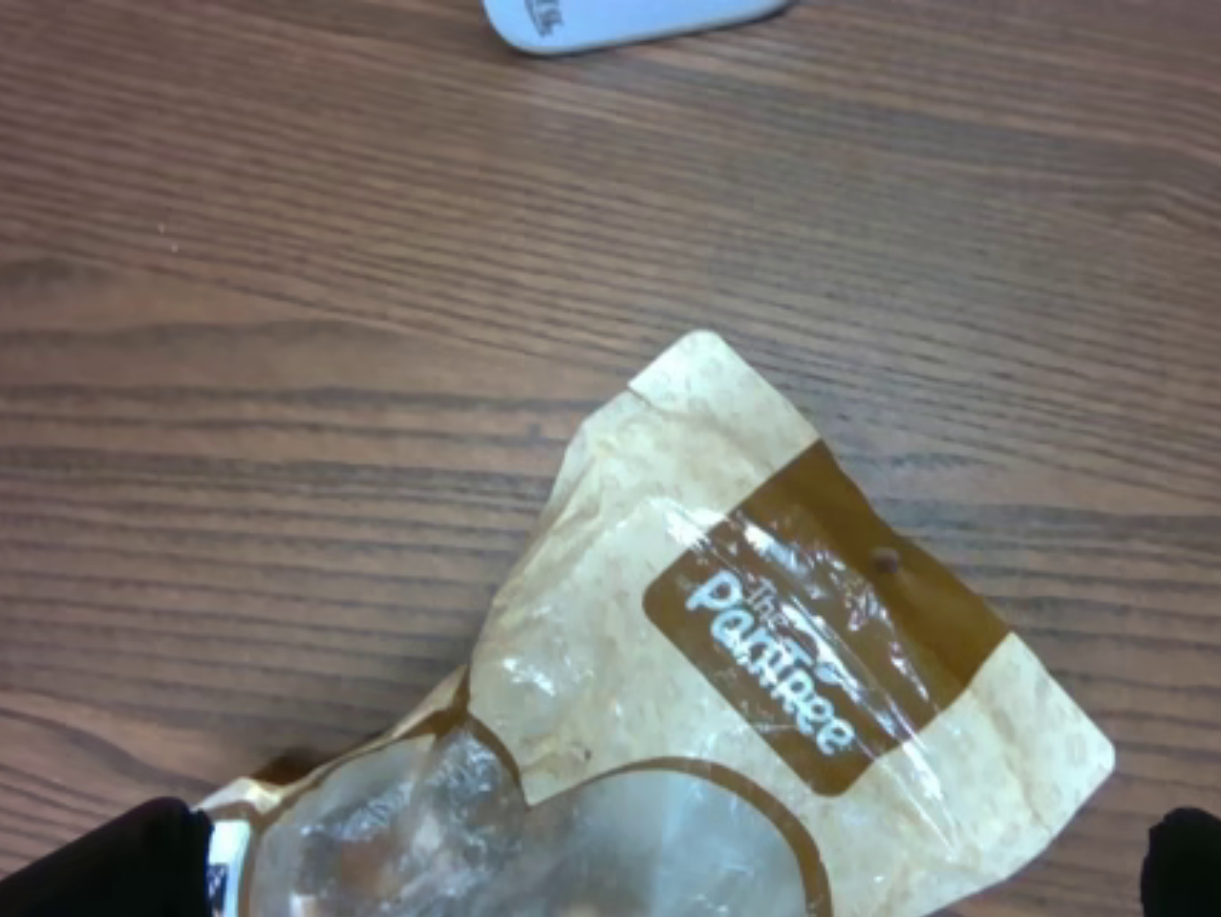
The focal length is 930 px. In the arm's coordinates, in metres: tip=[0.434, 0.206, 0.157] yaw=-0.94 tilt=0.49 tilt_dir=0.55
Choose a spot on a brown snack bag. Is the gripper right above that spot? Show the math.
Brown snack bag: at (755, 749)
Spot straight below the gripper: (676, 687)
Gap right in the picture ≈ 0.019 m
Gap up in the picture ≈ -0.014 m
Picture right, in the arm's axes = (cos(yaw), sin(yaw)) = (cos(-0.94), sin(-0.94)) = (0.590, -0.808)
Picture up, in the arm's axes = (-sin(yaw), cos(yaw)) = (0.808, 0.590)
Move = gap right × picture right + gap up × picture up = 0.019 × (0.590, -0.808) + (-0.014) × (0.808, 0.590) = (0.000, -0.024) m
Goal = tip + move = (0.434, 0.206) + (0.000, -0.024) = (0.434, 0.182) m
Length of the move = √(0.000² + (-0.024)²) = 0.024 m
Lined up (within 0.02 m)? 0.024 ≥ 0.02, so no
